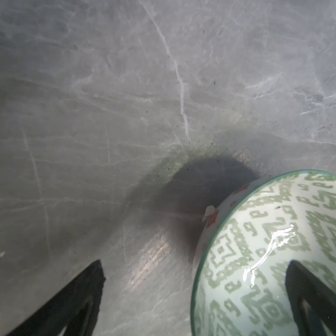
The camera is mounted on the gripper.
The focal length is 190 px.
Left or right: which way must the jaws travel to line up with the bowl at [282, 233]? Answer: The side of the gripper that the bowl at [282, 233] is on is the right.
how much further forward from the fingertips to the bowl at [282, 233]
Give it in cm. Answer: Moving straight along its axis, the tool tip reaches the level of the bowl at [282, 233] after 4.9 centimetres.
